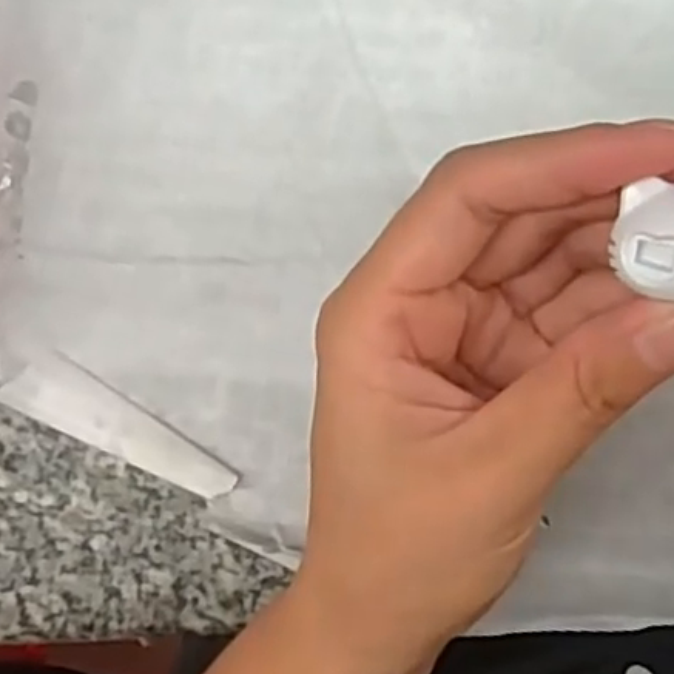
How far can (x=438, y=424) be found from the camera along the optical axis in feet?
0.568

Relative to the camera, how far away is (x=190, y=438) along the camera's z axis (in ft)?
0.859

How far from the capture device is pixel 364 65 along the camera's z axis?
0.808 feet

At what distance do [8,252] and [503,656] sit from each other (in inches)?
7.97

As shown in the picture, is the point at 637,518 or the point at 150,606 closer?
the point at 637,518

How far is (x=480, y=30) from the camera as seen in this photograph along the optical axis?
24.0cm

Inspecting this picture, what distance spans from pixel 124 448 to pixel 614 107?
0.526 feet

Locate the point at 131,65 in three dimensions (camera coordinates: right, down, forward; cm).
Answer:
(-5.7, -7.6, 25.7)

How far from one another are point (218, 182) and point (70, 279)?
0.051 m

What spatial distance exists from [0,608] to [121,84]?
0.504 feet

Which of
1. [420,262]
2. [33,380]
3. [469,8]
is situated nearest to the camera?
[420,262]

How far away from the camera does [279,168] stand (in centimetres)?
25.2

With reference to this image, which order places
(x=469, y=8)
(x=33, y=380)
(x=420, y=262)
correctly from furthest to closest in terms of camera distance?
(x=33, y=380) → (x=469, y=8) → (x=420, y=262)

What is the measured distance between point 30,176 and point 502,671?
0.215m

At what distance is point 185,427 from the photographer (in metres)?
0.263

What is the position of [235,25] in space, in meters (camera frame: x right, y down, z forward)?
(-0.028, -0.086, 0.252)

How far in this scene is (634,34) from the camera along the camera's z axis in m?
0.234

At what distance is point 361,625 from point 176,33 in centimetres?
16.4

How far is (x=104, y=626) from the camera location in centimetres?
27.0

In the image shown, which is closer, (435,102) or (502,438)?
(502,438)

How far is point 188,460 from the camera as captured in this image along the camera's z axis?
25.7cm

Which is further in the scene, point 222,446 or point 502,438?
point 222,446

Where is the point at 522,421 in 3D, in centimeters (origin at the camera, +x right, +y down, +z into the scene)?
(3.4, 1.5, 16.7)
